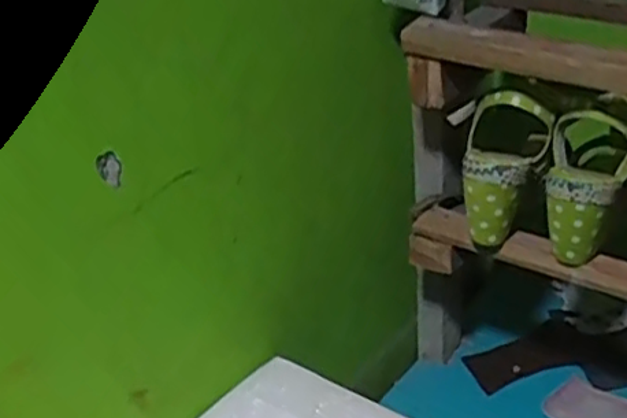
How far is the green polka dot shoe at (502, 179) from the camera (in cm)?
74.9
